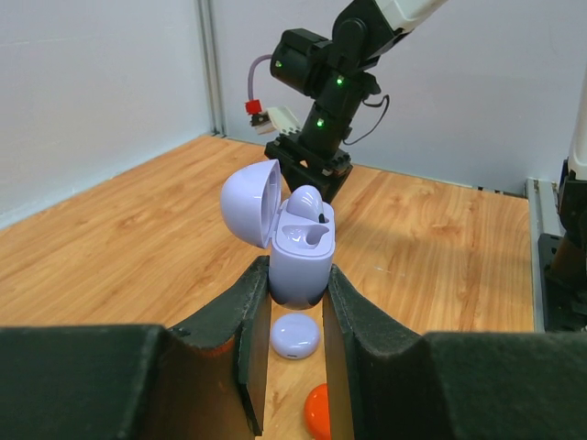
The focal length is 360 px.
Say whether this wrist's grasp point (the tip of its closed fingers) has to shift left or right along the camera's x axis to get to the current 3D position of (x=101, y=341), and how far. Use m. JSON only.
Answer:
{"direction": "left", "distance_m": 0.018}

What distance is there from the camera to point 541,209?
1.920 feet

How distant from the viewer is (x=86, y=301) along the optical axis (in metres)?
0.410

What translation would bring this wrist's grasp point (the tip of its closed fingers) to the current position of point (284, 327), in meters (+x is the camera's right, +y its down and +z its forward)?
(-0.013, 0.085, 0.205)

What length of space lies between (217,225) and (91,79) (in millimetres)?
368

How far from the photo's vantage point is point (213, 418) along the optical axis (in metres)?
0.061

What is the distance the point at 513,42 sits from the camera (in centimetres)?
59.4

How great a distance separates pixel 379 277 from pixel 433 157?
1.335 feet

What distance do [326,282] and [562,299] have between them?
0.417 metres

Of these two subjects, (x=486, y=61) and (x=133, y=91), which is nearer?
(x=486, y=61)

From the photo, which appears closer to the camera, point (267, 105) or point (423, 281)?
point (423, 281)

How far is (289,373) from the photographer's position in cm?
33.4

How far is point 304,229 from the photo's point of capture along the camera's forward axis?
12.2cm

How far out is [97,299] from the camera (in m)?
0.412

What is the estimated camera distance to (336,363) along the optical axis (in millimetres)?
89

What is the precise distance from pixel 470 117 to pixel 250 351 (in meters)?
0.723

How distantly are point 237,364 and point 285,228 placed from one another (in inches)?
2.23

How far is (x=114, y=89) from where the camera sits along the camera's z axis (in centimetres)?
67.4

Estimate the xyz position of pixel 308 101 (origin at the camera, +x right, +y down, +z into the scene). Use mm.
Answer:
(22, -278, 815)

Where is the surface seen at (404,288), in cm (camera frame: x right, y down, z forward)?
(12.6, 7.8, 43.0)

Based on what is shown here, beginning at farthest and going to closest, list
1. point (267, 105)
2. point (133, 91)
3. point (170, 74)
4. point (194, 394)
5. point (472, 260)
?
point (267, 105) → point (170, 74) → point (133, 91) → point (472, 260) → point (194, 394)

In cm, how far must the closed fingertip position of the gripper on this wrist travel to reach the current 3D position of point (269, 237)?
3.8

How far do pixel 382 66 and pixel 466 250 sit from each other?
1.357 feet

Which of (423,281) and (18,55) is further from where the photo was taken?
(18,55)

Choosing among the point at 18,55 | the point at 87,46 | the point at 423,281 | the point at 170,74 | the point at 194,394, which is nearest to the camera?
the point at 194,394

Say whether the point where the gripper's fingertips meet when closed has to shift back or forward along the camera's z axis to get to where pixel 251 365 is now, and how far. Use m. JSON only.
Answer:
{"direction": "back", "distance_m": 0.065}

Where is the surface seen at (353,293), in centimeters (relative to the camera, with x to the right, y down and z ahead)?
(1.6, 2.0, 10.4)
